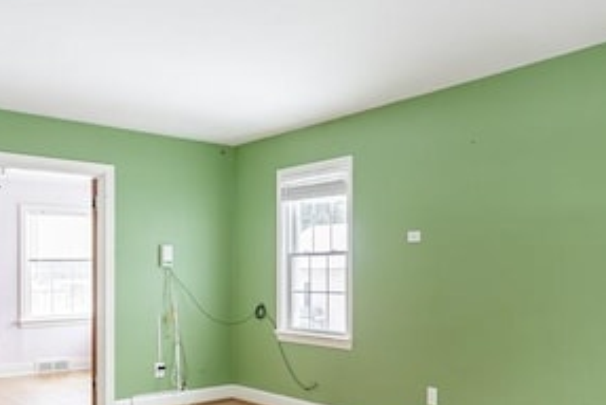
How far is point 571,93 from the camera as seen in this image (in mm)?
3734

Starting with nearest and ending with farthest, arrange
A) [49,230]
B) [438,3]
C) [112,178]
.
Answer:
[438,3] → [112,178] → [49,230]

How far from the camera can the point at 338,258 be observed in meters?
5.54

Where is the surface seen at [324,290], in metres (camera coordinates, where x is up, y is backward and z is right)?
(-0.78, -5.68, 0.21)

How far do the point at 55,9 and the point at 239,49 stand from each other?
3.11 ft

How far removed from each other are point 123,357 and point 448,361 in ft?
9.92

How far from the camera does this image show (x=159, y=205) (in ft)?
20.5

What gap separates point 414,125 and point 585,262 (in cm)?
175

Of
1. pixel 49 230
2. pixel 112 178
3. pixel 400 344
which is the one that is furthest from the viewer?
pixel 49 230

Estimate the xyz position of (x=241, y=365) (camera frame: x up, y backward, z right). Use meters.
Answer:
(-1.63, -6.43, -0.58)

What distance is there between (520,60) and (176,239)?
12.0ft

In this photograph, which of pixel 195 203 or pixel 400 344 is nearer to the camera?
pixel 400 344

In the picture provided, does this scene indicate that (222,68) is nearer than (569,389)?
No

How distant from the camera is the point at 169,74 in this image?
450cm

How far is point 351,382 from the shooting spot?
514 cm

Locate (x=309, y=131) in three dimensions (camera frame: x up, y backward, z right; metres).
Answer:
(0.60, -5.84, 0.09)

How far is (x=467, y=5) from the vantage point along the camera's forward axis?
3.21 m

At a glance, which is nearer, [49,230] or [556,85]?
[556,85]

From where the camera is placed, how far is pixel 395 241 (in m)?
4.90

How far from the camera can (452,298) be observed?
14.4 feet

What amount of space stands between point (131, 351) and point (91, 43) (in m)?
3.00

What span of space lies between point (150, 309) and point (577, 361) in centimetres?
393

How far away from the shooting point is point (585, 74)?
367 cm
